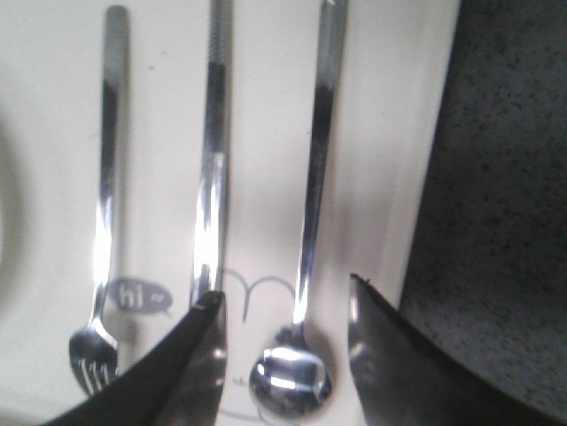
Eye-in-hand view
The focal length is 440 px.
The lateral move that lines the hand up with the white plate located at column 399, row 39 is 40 mm to the right.
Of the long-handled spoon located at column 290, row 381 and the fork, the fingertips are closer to the long-handled spoon.
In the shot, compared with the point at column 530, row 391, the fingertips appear higher.
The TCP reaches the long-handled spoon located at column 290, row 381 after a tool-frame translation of 1 mm to the right, 62 mm down and 47 mm forward.
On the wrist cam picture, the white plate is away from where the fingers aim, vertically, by 70 mm up.
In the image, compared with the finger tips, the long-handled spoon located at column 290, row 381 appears lower.
